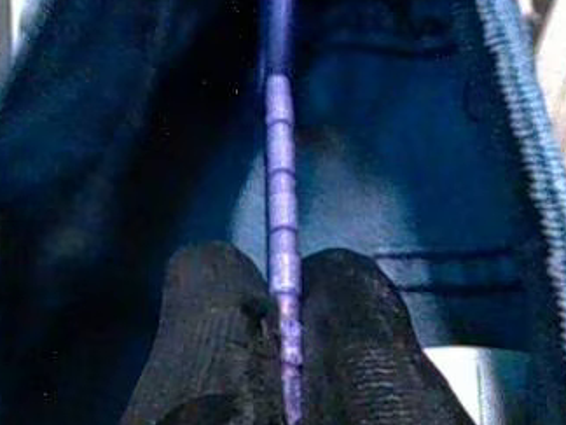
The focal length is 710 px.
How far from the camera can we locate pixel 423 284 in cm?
13.0

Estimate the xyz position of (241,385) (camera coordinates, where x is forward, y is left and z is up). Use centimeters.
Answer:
(6.6, 0.4, -1.6)

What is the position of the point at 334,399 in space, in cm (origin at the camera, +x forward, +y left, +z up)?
(6.6, -0.5, -1.7)

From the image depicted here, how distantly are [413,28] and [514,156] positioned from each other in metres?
0.06

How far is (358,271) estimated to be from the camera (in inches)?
3.39

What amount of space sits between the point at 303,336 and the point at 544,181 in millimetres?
30

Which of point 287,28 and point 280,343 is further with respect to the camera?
point 287,28

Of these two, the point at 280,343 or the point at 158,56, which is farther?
the point at 158,56

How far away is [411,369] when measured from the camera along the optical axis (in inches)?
2.67

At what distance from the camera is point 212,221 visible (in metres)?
0.15

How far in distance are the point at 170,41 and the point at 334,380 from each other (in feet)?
0.29

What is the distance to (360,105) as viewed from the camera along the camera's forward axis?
0.14 meters

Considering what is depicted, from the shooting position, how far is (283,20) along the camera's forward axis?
118 millimetres

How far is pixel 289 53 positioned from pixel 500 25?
5.0cm

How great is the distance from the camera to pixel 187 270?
0.286 feet

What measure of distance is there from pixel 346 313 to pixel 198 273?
0.063 ft

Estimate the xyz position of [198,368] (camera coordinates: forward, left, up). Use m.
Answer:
(0.067, 0.008, -0.015)

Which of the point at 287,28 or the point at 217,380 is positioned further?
the point at 287,28

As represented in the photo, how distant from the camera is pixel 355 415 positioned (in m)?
0.06

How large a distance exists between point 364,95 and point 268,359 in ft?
0.26

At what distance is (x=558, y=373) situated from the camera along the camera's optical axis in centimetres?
6.7
